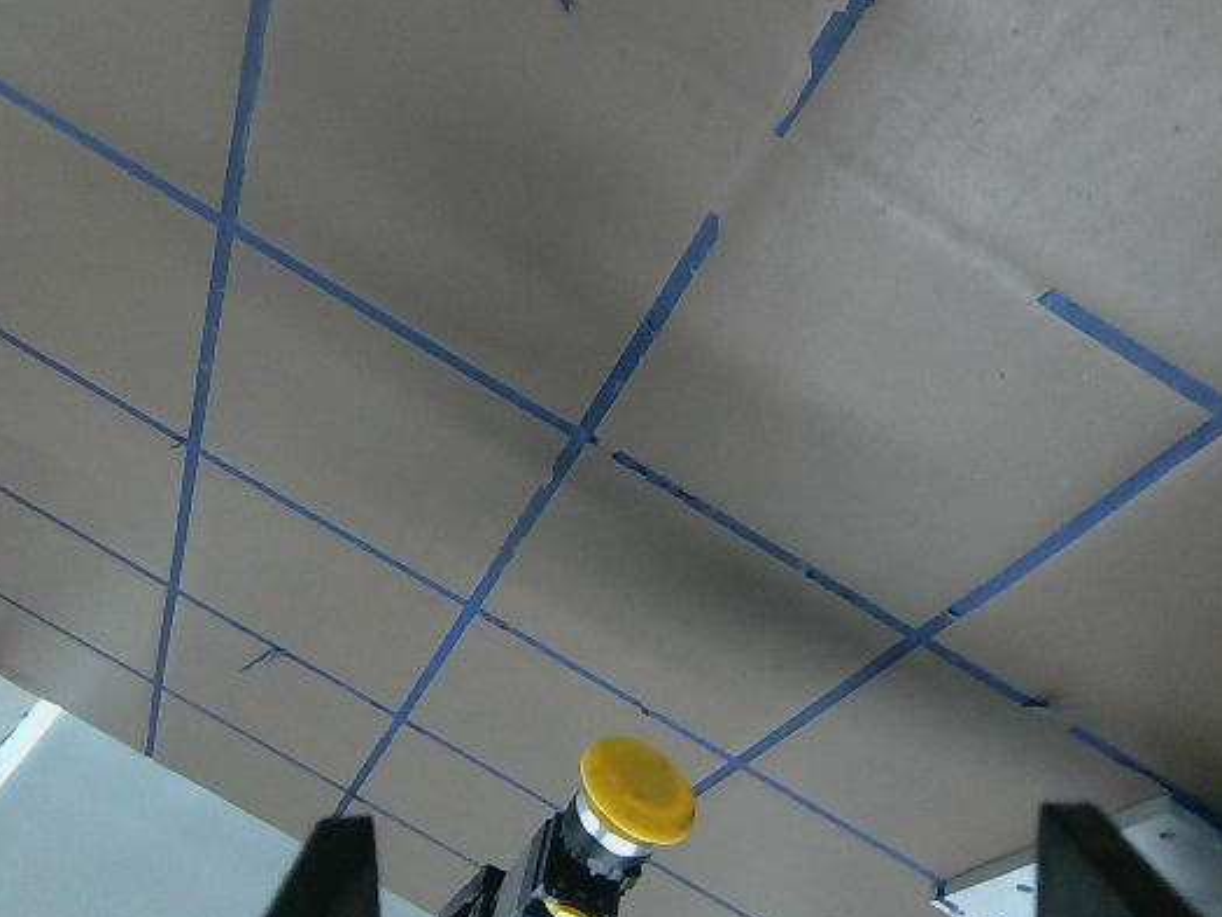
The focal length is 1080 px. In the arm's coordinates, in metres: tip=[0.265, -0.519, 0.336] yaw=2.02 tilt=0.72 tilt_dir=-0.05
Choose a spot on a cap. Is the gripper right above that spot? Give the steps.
Cap: pixel (635, 789)
Spot straight below the gripper: (1002, 10)
Gap right in the picture ≈ -0.068 m
Gap up in the picture ≈ -0.244 m
Picture right, in the arm's axes = (cos(yaw), sin(yaw)) = (cos(2.02), sin(2.02)) = (-0.434, 0.901)
Picture up, in the arm's axes = (-sin(yaw), cos(yaw)) = (-0.901, -0.434)
Move = gap right × picture right + gap up × picture up = -0.068 × (-0.434, 0.901) + (-0.244) × (-0.901, -0.434) = (0.249, 0.045) m
New position = tip + move = (0.265, -0.519) + (0.249, 0.045) = (0.514, -0.474) m
Distance to move = √(0.249² + 0.045²) = 0.253 m
Lined up (within 0.02 m)? 0.253 ≥ 0.02, so no
